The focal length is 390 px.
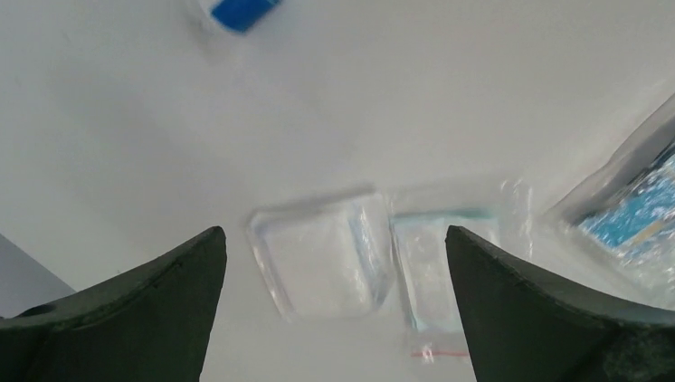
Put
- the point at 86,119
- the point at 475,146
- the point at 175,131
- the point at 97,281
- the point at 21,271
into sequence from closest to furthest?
the point at 475,146 < the point at 175,131 < the point at 86,119 < the point at 97,281 < the point at 21,271

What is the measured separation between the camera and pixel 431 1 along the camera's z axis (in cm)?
21.1

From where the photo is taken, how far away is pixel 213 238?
13.5 centimetres

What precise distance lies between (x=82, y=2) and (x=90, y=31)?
1.9 centimetres

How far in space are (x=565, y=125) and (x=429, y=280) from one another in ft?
0.42

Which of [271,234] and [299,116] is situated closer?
[299,116]

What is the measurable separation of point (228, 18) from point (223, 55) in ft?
0.14

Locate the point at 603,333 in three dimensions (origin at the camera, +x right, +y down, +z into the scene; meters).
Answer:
(0.042, 0.022, 0.061)

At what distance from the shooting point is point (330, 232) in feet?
0.90

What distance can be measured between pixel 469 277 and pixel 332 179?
0.15m

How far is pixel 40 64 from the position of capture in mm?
308

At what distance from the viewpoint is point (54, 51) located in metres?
0.30

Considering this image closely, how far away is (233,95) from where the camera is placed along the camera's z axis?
10.48 inches

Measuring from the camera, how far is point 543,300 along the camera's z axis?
7.9 cm

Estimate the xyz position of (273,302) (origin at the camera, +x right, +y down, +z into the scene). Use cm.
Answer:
(-5.2, 9.2, 32.1)

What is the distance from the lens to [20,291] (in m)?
0.43

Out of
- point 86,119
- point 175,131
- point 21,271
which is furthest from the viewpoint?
point 21,271

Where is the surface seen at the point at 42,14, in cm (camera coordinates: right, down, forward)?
(-22.1, -13.2, 29.0)

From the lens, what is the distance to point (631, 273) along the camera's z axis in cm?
22.3

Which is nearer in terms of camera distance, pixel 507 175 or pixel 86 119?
pixel 507 175

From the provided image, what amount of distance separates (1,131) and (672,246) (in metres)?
0.51

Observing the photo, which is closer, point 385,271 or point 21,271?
point 385,271

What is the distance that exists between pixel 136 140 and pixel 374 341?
0.796 ft
